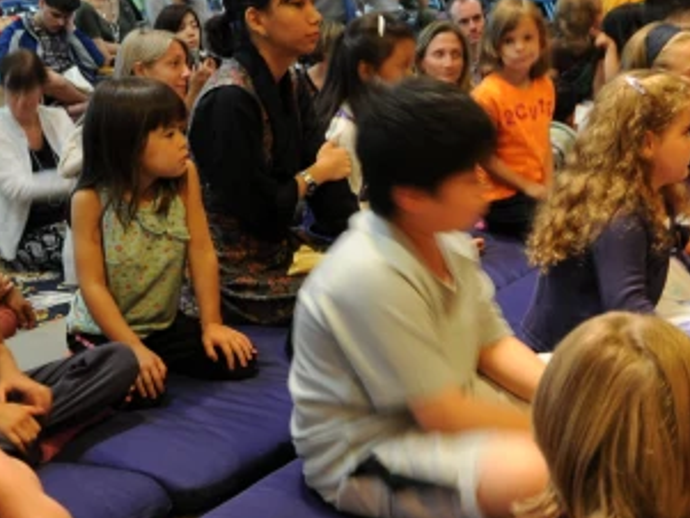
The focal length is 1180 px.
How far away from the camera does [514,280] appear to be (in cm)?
344

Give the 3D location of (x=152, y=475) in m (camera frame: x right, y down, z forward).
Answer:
(-0.38, 0.43, 2.36)

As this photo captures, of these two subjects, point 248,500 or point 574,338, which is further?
point 248,500

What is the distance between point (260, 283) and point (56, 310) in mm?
1142

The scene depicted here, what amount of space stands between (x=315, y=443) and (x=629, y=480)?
3.65 ft

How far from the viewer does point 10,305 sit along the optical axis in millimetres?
2688

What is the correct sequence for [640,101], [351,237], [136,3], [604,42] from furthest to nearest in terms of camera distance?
1. [136,3]
2. [604,42]
3. [640,101]
4. [351,237]

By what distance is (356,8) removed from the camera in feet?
26.2

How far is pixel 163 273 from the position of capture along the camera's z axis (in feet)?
9.37

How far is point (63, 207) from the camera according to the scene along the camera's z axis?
4555 millimetres

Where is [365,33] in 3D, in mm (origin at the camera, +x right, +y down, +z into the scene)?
(64, -645, 3391)

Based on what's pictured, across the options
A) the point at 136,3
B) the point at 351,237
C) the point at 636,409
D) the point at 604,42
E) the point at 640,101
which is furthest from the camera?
the point at 136,3

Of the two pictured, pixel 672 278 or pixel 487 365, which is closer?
pixel 487 365

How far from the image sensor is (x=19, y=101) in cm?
447

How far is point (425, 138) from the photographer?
188 centimetres

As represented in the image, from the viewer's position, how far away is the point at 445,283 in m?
2.00

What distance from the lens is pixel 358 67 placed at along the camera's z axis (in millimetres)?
3408

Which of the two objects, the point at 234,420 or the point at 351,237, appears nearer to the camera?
the point at 351,237

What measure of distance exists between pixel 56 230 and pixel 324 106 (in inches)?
59.5

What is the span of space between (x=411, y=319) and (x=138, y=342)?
3.41 feet

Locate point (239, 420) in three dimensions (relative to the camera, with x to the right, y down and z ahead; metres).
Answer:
(-0.23, 0.35, 2.58)

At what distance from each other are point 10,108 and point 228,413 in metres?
2.28

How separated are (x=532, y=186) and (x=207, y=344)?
1359mm
